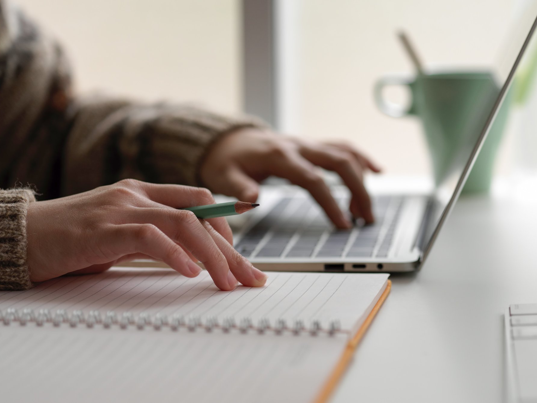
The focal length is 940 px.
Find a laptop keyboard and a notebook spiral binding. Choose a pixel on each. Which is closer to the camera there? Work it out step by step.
Laptop keyboard: at (318, 232), depth ≈ 63.1 cm
Notebook spiral binding: at (130, 322), depth ≈ 43.9 cm
Compare the depths: 43.9 < 63.1
Closer to the camera: notebook spiral binding
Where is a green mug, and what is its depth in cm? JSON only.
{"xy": [452, 119], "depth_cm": 79.4}
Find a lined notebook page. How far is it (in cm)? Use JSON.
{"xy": [204, 296], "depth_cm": 47.7}
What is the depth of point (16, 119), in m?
0.816
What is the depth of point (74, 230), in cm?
48.6
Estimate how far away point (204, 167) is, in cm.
72.3
